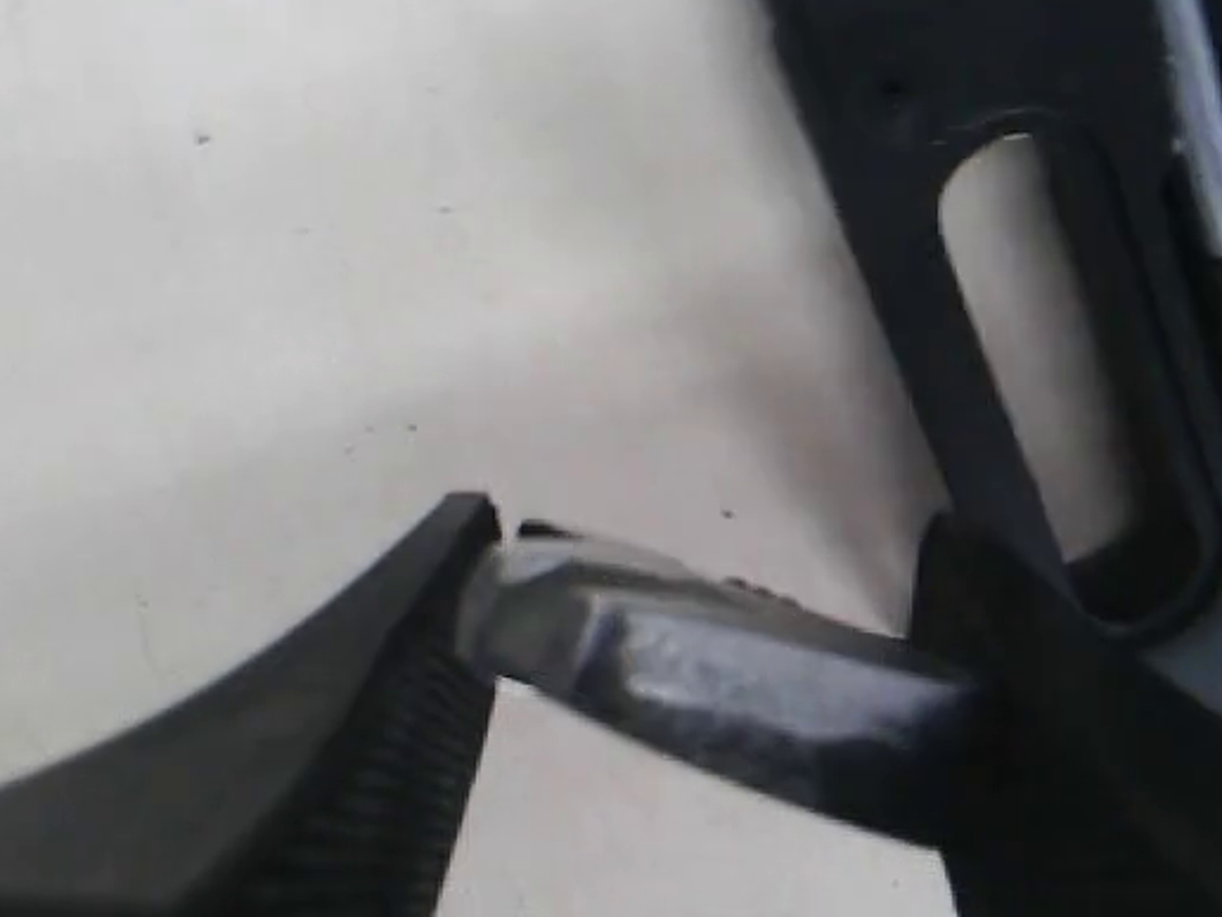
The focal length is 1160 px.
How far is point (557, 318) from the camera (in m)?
0.21
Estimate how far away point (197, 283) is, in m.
0.20
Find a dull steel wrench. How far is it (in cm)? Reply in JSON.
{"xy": [683, 667], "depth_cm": 8.7}
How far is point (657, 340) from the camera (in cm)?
21.6
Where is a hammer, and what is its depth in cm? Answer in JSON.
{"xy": [1194, 133], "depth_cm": 19.5}
